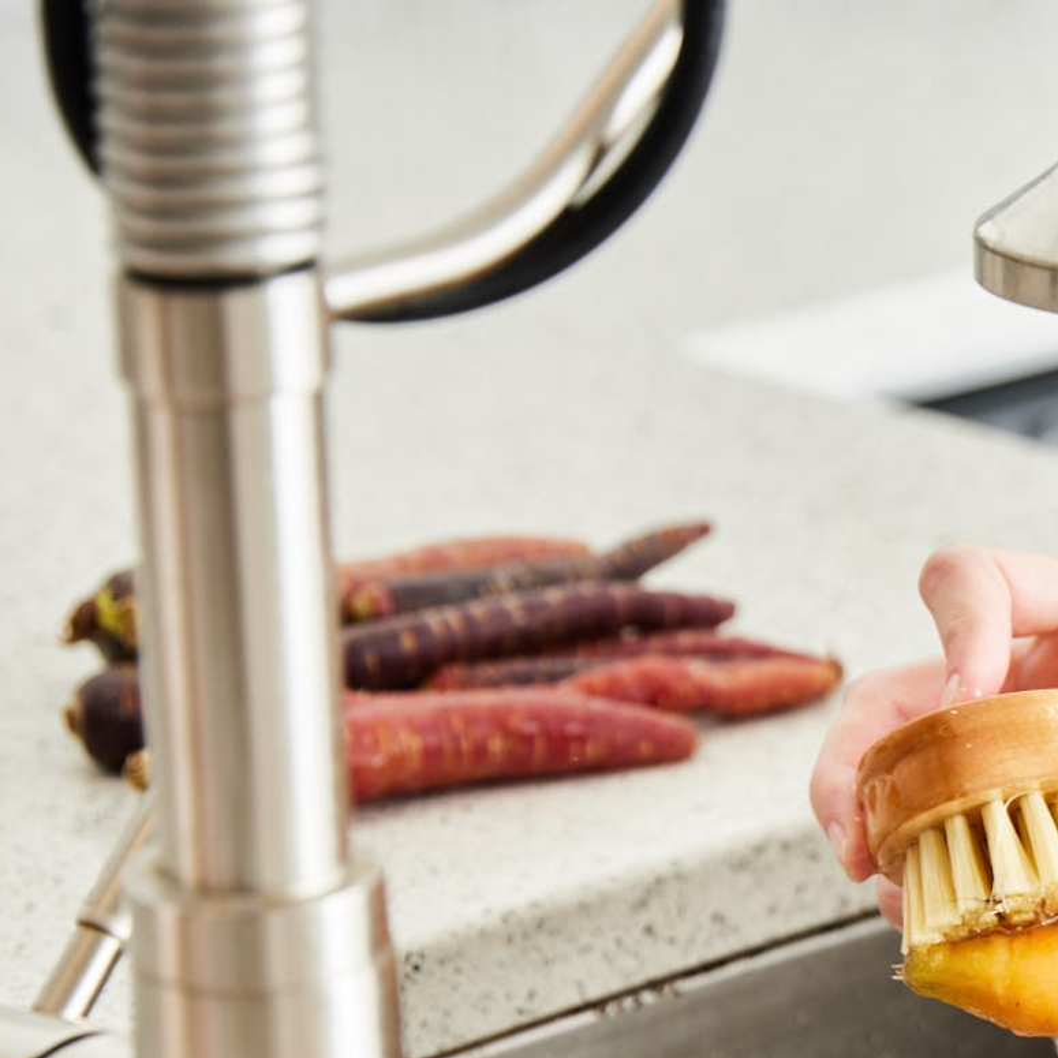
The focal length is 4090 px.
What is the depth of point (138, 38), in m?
0.599
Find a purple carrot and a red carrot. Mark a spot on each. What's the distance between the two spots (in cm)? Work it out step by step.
Purple carrot: pixel (509, 630), depth ≈ 98.1 cm
Red carrot: pixel (602, 655), depth ≈ 99.1 cm
Gap across the image ≈ 2.2 cm
Depth gap = 99.1 − 98.1 = 1.0 cm
Straight-line distance = √(gap across the image² + depth gap²) = √(2.2² + 1.0²) = 2.4 cm
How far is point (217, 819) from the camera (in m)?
0.635
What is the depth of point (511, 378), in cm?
124.2
